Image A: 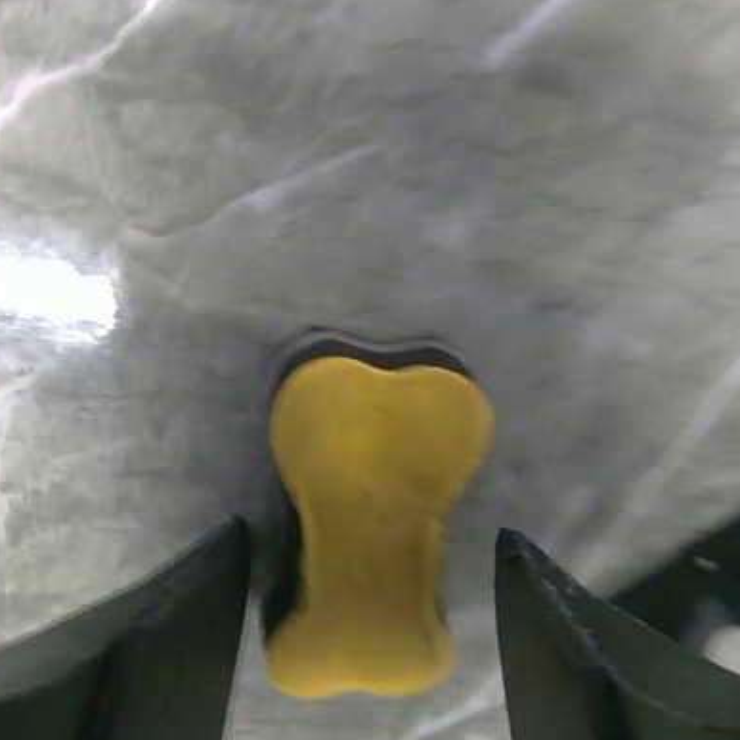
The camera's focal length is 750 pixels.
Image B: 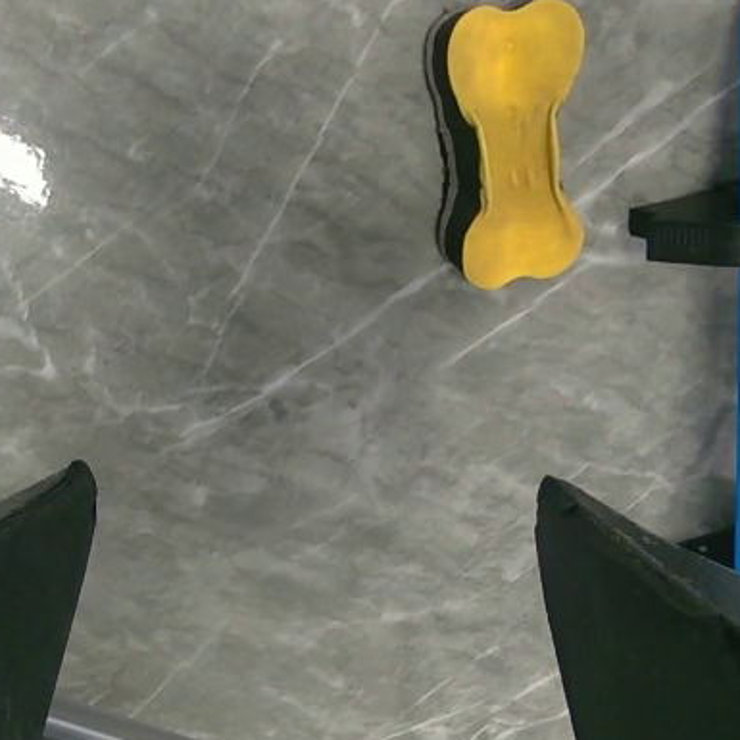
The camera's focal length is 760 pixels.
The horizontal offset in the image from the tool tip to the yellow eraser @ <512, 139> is two inches right.
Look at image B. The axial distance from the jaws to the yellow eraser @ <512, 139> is four inches.
